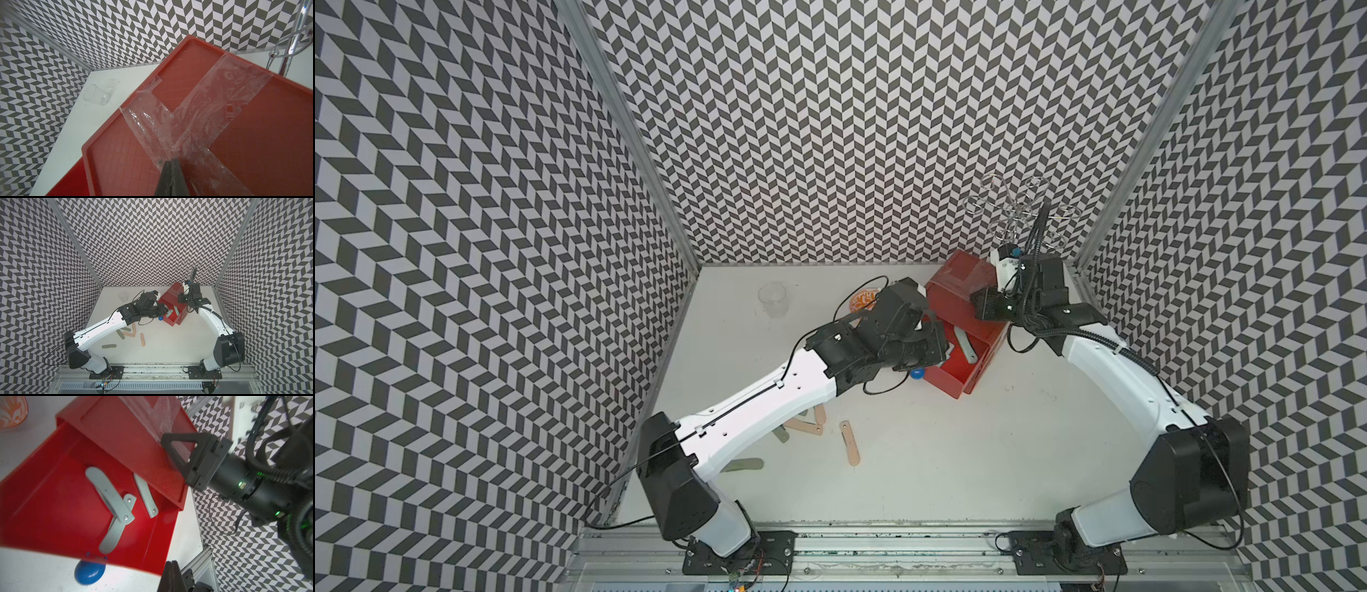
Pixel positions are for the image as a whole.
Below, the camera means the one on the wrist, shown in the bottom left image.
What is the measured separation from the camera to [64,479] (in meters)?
0.148

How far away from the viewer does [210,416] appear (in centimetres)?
54.4

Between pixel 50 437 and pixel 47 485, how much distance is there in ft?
0.213

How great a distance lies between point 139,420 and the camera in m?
0.164

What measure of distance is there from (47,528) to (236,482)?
244mm

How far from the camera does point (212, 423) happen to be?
0.545 meters

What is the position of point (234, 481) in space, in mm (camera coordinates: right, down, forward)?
(94, -23, 145)

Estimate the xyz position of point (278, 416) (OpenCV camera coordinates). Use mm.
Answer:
(399, -274, 382)

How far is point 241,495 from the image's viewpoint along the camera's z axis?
147 millimetres

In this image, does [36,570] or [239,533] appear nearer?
[36,570]

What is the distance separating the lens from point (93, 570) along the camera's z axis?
0.418 feet

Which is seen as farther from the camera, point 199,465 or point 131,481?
point 131,481

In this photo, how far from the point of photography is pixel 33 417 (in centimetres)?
24.0

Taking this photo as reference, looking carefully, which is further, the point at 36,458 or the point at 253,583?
the point at 253,583

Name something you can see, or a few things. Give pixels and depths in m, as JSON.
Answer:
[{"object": "pale fruit knives", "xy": [108, 491], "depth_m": 0.170}, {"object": "knob", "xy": [89, 572], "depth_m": 0.125}]

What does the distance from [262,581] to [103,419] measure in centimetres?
74.5

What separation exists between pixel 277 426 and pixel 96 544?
2.088 feet

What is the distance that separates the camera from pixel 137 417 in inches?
6.40
